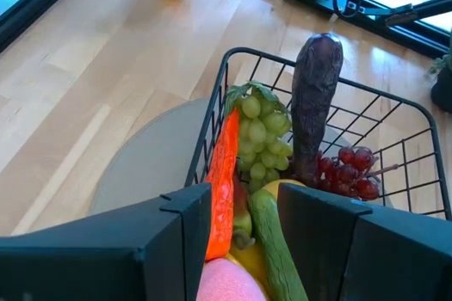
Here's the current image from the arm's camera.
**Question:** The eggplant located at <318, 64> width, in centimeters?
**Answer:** Best guess: 3.4 centimeters.

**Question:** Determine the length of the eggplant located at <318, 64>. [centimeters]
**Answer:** Best guess, 13.8 centimeters.

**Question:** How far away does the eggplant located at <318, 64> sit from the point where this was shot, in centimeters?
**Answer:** 23.9 centimeters.

